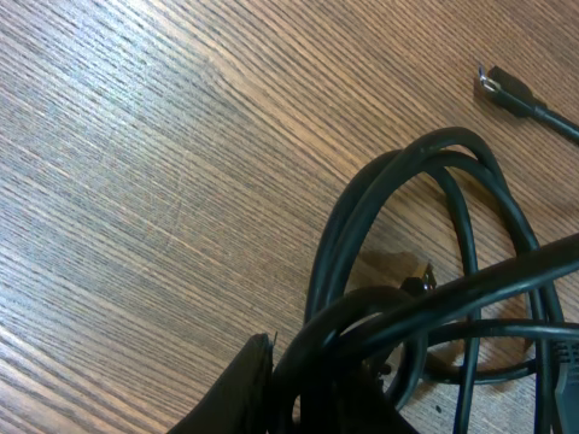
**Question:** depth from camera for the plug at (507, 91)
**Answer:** 16.5 cm, roughly.

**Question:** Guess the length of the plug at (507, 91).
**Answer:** Best guess, 3.0 cm.

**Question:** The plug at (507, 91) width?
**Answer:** I'd estimate 1.4 cm.

